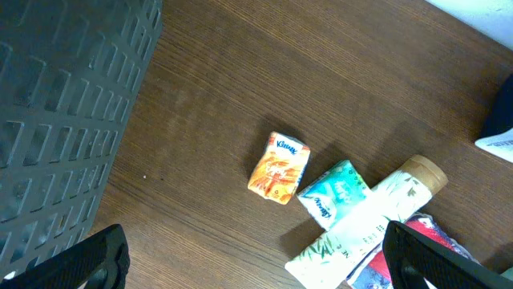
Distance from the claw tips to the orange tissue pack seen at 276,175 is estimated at 21.9 cm.
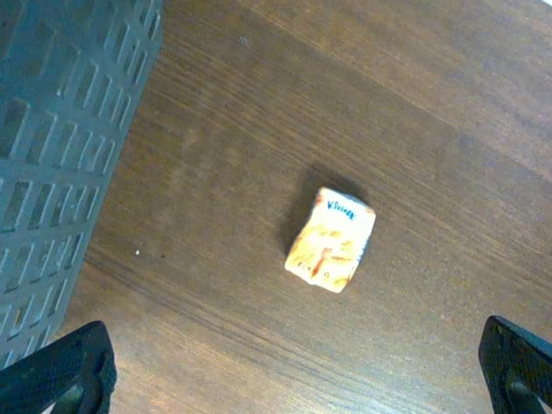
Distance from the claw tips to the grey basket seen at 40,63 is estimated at 16.3 cm.
